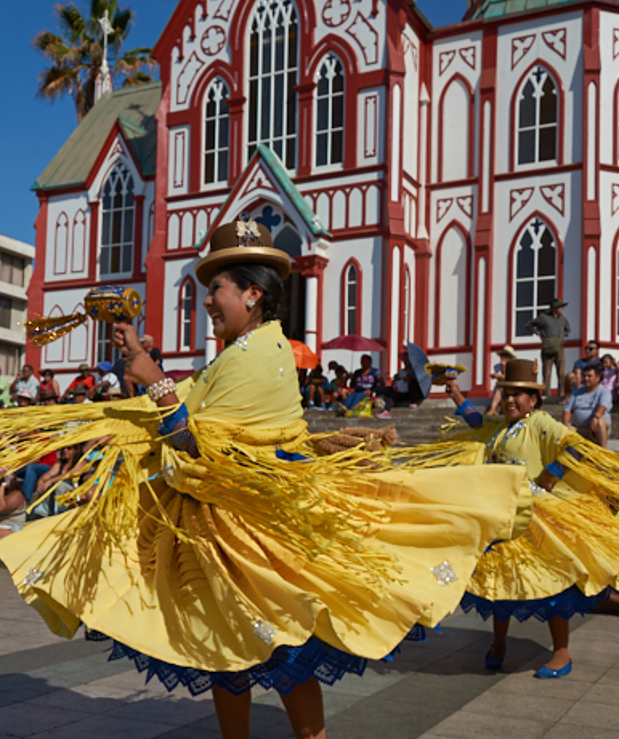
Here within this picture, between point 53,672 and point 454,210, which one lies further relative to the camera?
point 454,210

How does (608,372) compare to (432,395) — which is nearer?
(608,372)

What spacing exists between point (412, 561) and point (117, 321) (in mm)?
1414

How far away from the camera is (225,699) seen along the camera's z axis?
3.84 meters

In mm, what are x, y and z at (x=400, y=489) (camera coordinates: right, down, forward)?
(364, 481, 4011)

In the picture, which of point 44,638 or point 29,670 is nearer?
point 29,670

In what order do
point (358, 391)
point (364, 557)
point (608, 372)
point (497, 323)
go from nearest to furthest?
point (364, 557)
point (608, 372)
point (358, 391)
point (497, 323)

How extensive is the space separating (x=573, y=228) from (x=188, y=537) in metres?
20.5

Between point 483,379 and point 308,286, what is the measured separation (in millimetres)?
4734

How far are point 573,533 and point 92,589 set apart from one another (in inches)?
141

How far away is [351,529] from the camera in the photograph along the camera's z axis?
3614 millimetres

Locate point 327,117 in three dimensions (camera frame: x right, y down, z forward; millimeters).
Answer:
(466, -6361, 24641)

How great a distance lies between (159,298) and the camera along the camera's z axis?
26.4m

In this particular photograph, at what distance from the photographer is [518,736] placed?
199 inches

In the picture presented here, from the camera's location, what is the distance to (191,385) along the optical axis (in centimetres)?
423

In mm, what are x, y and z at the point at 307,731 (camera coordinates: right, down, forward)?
(-9, 1340, 3762)

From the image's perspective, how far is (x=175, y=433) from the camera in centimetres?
371

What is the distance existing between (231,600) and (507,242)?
20827mm

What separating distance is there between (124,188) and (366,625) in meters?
26.4

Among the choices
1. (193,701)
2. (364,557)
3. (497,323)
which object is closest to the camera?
(364,557)

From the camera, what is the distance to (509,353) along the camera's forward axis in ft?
24.1

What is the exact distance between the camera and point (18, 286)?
68.1m

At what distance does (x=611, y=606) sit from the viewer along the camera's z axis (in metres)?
9.20
